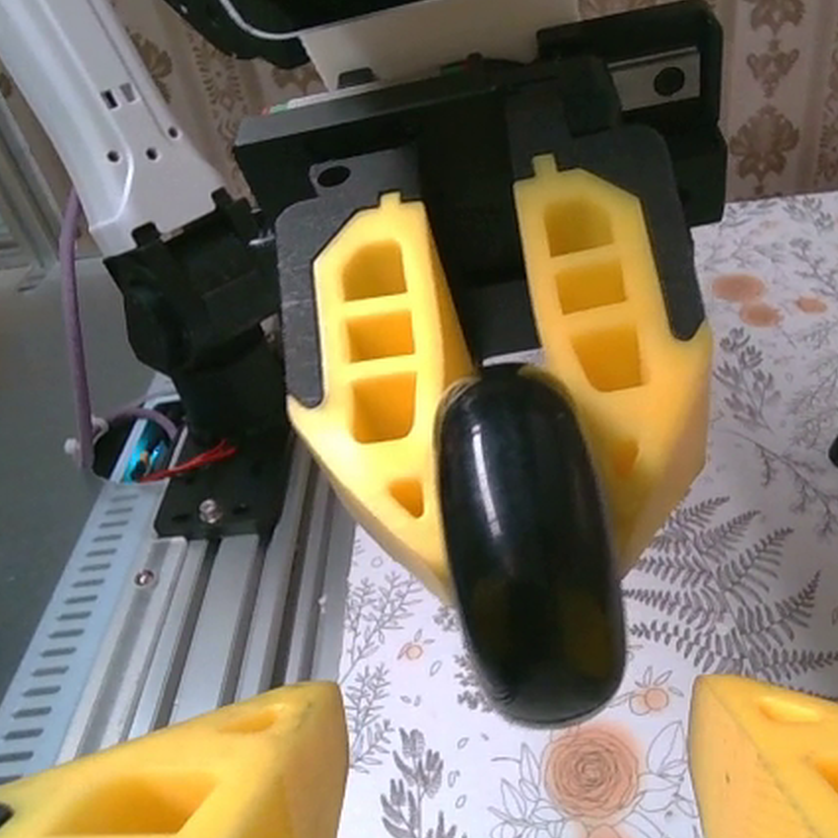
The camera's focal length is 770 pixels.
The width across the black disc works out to 0.020 m.
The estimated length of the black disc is 0.046 m.
